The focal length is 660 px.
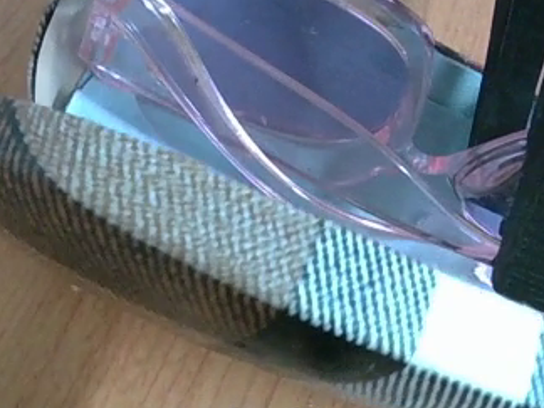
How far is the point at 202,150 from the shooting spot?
0.418 feet

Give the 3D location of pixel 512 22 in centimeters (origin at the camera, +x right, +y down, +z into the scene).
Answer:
(4.7, -3.5, 12.9)

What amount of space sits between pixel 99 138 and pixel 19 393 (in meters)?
0.076

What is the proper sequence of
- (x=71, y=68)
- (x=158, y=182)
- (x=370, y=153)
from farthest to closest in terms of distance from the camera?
(x=370, y=153) → (x=71, y=68) → (x=158, y=182)

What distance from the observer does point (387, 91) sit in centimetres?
14.4

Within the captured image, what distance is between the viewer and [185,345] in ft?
0.445

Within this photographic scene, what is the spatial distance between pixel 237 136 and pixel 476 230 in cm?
5.9

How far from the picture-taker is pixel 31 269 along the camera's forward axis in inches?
5.03

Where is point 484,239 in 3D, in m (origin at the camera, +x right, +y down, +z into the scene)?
(0.047, 0.008, 0.147)

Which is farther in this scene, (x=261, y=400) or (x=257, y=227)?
(x=261, y=400)

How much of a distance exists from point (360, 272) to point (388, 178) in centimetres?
7.5

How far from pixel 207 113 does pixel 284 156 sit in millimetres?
18

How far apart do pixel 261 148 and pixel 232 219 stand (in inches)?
2.66

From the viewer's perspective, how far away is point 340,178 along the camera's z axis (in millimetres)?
138

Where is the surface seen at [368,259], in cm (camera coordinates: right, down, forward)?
(1.0, 0.6, 6.9)

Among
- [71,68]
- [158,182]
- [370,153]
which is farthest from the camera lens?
[370,153]

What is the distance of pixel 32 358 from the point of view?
12.3 cm

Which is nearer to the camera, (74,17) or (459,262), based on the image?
(74,17)

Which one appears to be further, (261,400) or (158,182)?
(261,400)

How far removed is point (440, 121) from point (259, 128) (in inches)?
1.66

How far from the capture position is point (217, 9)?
134mm

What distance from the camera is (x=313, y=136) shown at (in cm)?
13.7

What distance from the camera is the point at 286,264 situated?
0.218 ft
